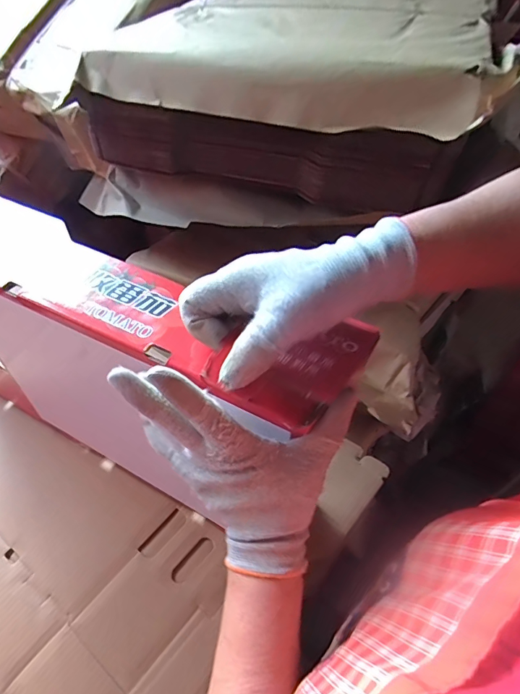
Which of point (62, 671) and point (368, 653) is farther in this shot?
point (62, 671)

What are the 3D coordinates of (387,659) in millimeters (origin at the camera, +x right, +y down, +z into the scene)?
(64, 159, 199)

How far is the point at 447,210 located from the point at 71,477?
1.706ft

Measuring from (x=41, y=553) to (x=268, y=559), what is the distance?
365 mm

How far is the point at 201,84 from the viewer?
0.56m

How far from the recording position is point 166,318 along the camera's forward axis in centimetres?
32.3

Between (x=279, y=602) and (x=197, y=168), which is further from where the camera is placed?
(x=197, y=168)

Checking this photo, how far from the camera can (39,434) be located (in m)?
0.58

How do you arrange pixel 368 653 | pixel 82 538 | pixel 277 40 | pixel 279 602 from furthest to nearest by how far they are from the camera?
pixel 277 40 > pixel 82 538 > pixel 279 602 > pixel 368 653

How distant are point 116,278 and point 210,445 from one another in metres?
0.18

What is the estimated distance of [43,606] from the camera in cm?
41.6

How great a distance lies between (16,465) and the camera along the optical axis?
54.7 centimetres

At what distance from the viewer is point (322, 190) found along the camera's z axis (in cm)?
59.8

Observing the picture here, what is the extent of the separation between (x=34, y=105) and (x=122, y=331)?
0.65m

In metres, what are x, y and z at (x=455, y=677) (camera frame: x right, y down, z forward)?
(0.082, 0.140, 0.167)

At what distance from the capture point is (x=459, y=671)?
169mm

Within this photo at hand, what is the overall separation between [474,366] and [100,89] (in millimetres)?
1417

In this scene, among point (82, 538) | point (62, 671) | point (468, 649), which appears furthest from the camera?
point (82, 538)

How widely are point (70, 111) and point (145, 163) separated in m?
0.16

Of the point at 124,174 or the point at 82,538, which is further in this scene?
the point at 124,174

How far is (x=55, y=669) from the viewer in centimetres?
37.7

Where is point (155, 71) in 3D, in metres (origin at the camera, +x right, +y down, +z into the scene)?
(-0.137, -0.333, 0.568)

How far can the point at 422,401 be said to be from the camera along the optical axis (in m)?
0.69
